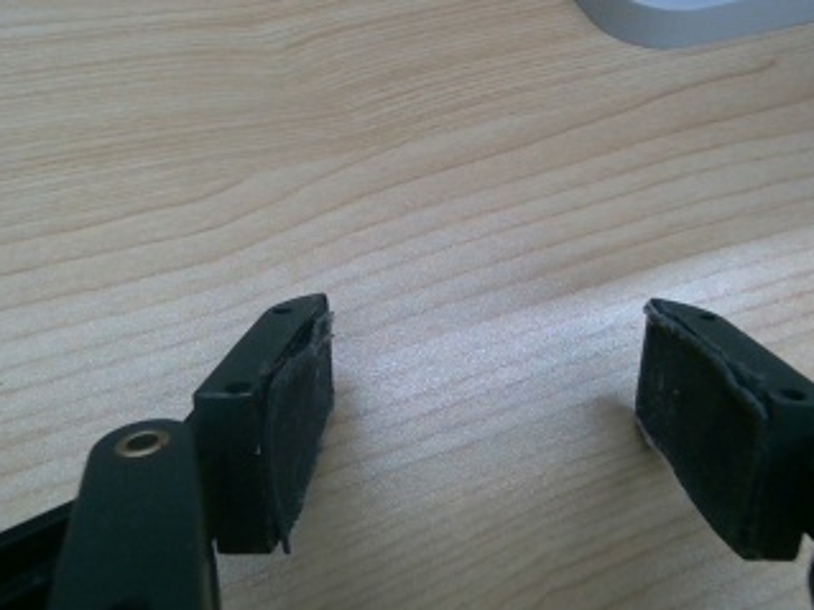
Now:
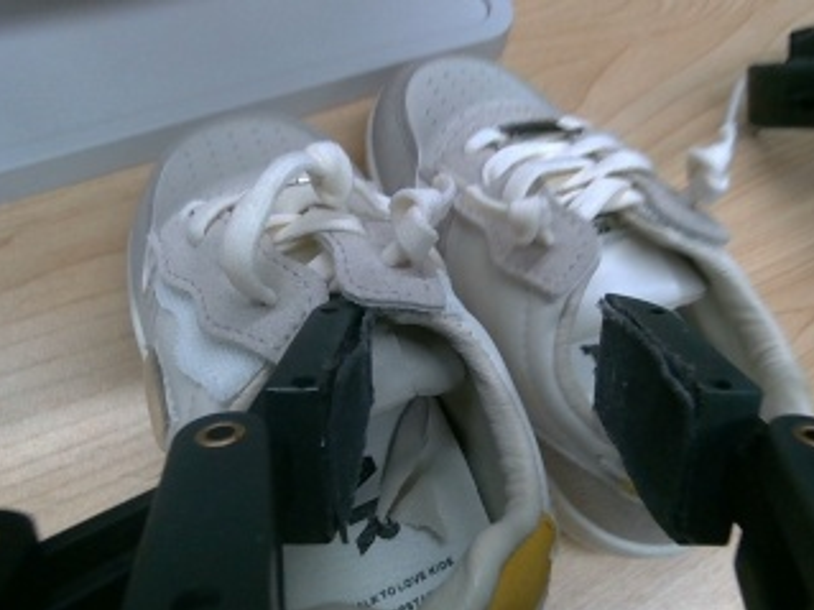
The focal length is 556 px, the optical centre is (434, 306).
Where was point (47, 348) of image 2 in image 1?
out of view
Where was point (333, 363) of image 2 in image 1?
on the gripper
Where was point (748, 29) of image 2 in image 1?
out of view
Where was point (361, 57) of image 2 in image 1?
out of view
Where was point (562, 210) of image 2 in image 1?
out of view
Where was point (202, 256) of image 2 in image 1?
out of view
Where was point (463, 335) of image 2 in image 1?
out of view
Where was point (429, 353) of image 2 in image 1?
out of view
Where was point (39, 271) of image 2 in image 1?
out of view
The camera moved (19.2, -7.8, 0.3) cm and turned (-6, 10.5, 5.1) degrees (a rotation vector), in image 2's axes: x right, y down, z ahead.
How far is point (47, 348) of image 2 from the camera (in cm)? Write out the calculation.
Match in image 1: out of view, so can't triangulate
Depth ~ 15.5 cm
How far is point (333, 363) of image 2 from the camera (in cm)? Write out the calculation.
Match in image 1: it moves with the camera, so can't triangulate
Depth ~ 7.6 cm
